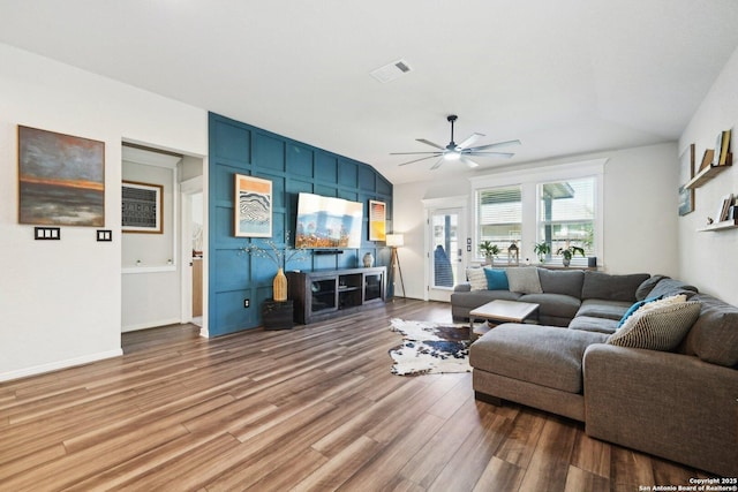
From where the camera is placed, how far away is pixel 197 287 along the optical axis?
5.37 meters

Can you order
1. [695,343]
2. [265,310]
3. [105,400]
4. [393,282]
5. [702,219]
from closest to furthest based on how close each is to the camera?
[695,343] < [105,400] < [702,219] < [265,310] < [393,282]

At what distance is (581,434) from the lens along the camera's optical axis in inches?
78.8

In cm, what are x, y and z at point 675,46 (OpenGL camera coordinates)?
(230, 150, -239)

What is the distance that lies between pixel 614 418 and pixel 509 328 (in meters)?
0.92

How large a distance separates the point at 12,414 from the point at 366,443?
255cm

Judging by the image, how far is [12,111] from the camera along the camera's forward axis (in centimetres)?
285

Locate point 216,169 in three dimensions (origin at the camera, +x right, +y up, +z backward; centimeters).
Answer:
(-206, 102, -429)

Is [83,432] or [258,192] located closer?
[83,432]

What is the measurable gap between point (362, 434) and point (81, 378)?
2682 mm

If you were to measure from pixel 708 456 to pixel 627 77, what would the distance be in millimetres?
3015

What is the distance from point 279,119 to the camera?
4348mm

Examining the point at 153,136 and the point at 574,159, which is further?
the point at 574,159

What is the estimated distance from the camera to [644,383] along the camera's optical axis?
1.81 meters

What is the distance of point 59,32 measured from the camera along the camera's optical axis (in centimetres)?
264

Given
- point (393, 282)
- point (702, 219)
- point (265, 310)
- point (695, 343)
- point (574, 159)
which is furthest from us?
point (393, 282)

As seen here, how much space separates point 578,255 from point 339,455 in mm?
5207

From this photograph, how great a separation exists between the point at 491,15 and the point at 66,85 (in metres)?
3.94

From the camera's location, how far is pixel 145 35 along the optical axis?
8.66ft

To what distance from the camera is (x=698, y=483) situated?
1.59m

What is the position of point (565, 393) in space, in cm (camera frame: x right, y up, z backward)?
(129, -97, -210)

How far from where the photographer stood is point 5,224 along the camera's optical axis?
282 cm

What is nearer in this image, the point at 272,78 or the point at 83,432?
the point at 83,432
